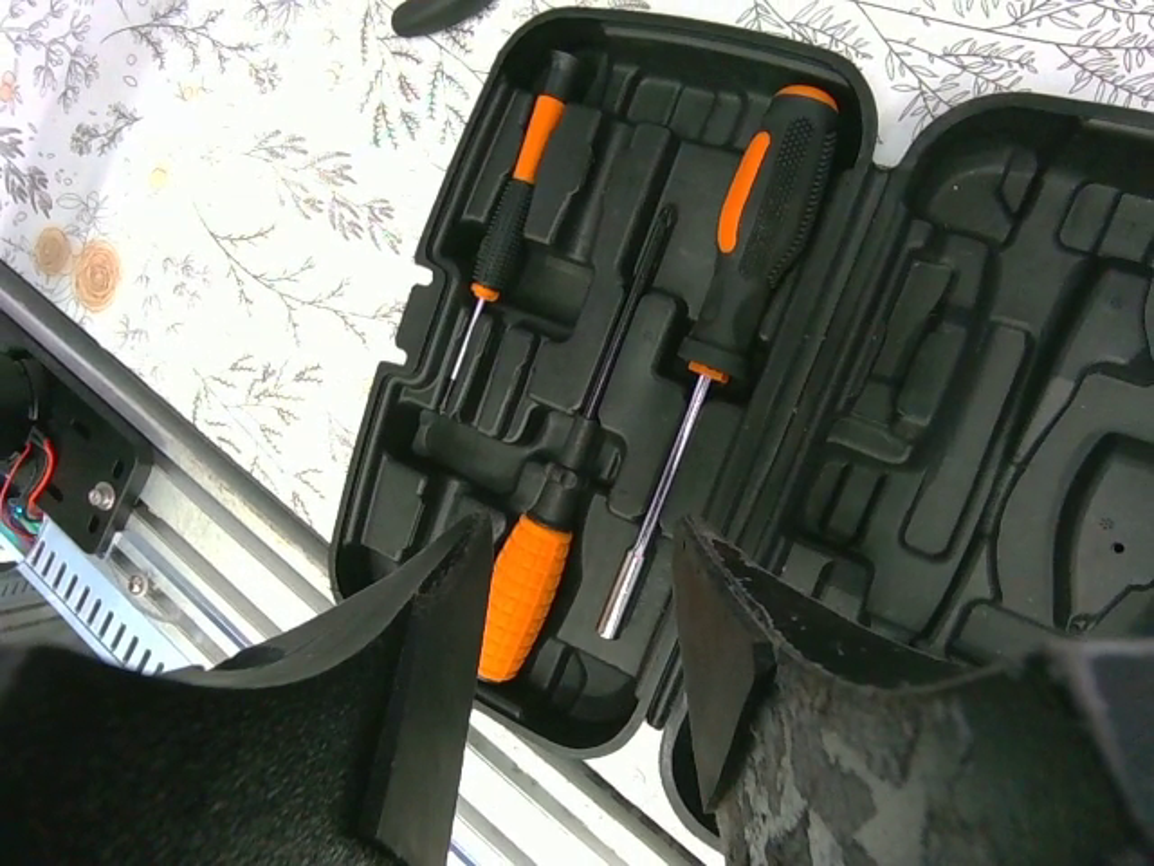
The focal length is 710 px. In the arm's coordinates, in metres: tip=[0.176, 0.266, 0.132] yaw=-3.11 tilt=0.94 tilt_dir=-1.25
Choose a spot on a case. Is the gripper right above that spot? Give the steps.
Case: at (931, 459)
Where the gripper would land: (689, 498)
Gap right in the image: about 0.077 m
Gap up in the image: about 0.015 m
Image right, in the arm's axes = (cos(yaw), sin(yaw)) = (cos(-3.11), sin(-3.11)) = (-1.000, -0.032)
Image up, in the arm's axes = (-sin(yaw), cos(yaw)) = (0.032, -1.000)
Move = gap right * image right + gap up * image up = 0.077 * (-1.000, -0.032) + 0.015 * (0.032, -1.000) = (-0.077, -0.017) m
Goal = tip + move = (0.176, 0.266) + (-0.077, -0.017) = (0.099, 0.249) m
Distance to move = sqrt((-0.077)^2 + (-0.017)^2) = 0.079 m
Lined up (within 0.02 m)? 0.079 >= 0.02, so no
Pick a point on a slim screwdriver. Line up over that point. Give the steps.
Slim screwdriver: at (770, 206)
Where the gripper would land: (689, 498)
Gap right in the image: about 0.029 m
Gap up in the image: about 0.095 m
Image right, in the arm's axes = (cos(yaw), sin(yaw)) = (cos(-3.11), sin(-3.11)) = (-1.000, -0.032)
Image up, in the arm's axes = (-sin(yaw), cos(yaw)) = (0.032, -1.000)
Move = gap right * image right + gap up * image up = 0.029 * (-1.000, -0.032) + 0.095 * (0.032, -1.000) = (-0.026, -0.096) m
Goal = tip + move = (0.176, 0.266) + (-0.026, -0.096) = (0.150, 0.170) m
Distance to move = sqrt((-0.026)^2 + (-0.096)^2) = 0.099 m
Lined up before the move (within 0.02 m)? 0.099 >= 0.02, so no
